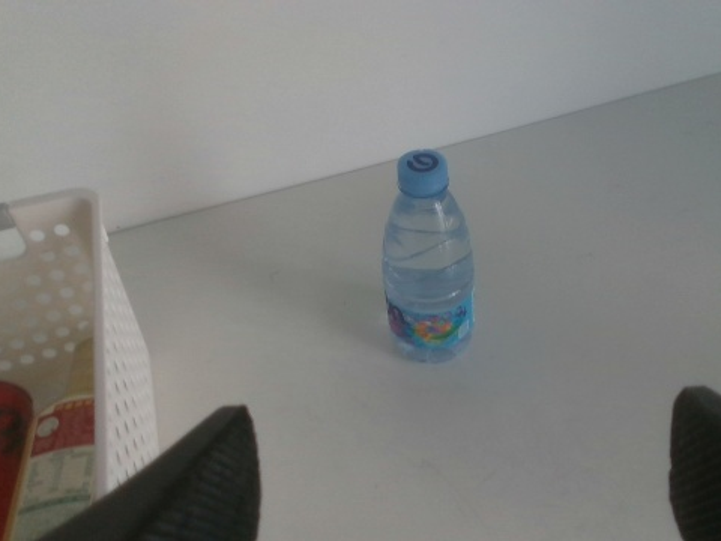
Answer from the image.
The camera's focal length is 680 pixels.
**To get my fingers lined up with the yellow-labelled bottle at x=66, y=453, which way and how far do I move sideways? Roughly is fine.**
0.21 m left

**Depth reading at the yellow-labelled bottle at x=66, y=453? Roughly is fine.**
0.36 m

